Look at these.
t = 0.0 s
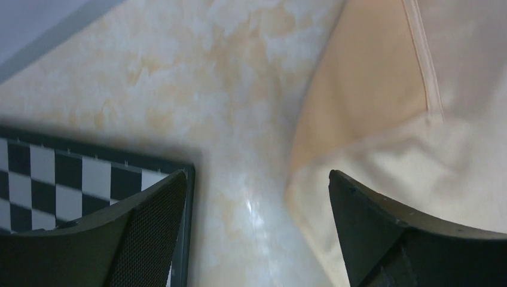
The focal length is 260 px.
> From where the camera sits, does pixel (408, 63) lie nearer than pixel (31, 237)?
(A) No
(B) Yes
A
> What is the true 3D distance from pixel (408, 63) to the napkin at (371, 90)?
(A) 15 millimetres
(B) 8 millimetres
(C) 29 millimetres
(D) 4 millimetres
C
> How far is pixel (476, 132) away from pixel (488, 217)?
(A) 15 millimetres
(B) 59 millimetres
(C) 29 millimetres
B
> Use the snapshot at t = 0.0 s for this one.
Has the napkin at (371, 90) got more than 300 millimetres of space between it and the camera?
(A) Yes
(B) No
B
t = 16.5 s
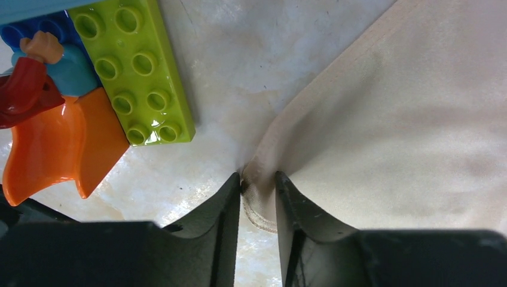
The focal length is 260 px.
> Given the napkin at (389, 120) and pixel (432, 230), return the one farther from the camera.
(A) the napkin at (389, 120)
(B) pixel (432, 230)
A
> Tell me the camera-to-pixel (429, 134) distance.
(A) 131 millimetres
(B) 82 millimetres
A
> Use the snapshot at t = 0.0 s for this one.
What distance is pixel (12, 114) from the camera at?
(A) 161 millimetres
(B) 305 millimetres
B
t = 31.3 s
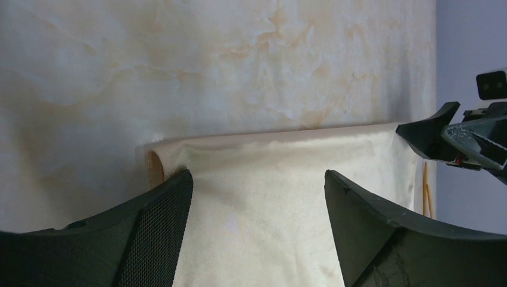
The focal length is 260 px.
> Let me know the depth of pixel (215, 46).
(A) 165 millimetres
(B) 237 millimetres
A
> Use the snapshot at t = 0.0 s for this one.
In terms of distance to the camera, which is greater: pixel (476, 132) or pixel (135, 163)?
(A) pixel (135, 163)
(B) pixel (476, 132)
A
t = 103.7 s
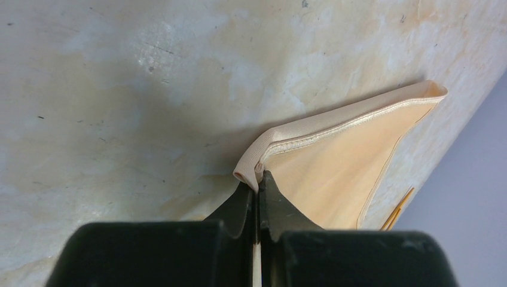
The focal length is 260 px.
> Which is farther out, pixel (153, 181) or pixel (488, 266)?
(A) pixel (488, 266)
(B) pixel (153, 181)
A
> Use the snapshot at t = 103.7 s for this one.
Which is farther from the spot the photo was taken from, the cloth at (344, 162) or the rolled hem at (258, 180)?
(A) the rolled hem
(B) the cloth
B
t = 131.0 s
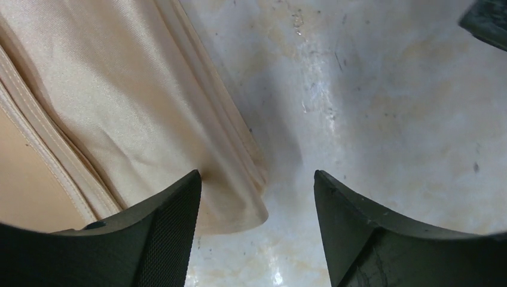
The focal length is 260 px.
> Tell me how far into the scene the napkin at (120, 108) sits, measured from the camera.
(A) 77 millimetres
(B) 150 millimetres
B
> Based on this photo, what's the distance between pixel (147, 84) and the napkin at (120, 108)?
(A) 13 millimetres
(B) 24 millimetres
B
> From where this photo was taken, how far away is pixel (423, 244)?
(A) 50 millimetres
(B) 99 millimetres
A
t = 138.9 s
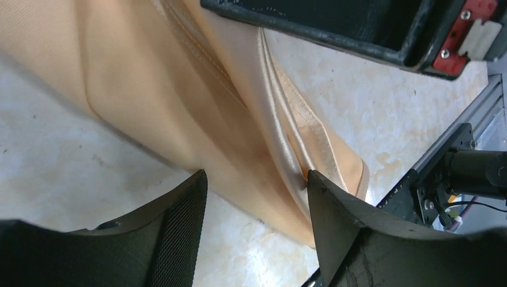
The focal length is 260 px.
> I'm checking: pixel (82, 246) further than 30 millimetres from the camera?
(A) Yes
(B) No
A
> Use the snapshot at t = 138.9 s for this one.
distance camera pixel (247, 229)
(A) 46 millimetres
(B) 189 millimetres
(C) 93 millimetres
B
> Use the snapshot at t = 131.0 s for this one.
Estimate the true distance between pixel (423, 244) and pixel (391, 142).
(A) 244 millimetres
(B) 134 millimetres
B
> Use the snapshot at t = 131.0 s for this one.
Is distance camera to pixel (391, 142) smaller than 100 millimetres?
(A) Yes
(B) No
B
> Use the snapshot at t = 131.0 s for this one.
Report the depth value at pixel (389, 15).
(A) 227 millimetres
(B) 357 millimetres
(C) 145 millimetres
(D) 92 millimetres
C
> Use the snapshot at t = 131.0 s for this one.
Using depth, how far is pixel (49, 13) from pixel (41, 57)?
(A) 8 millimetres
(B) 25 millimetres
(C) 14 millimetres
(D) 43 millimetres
B
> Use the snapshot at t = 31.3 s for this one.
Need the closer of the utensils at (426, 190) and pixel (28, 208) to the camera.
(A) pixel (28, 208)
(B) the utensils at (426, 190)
A
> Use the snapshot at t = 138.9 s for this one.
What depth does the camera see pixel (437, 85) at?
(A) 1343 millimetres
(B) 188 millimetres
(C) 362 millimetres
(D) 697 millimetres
C
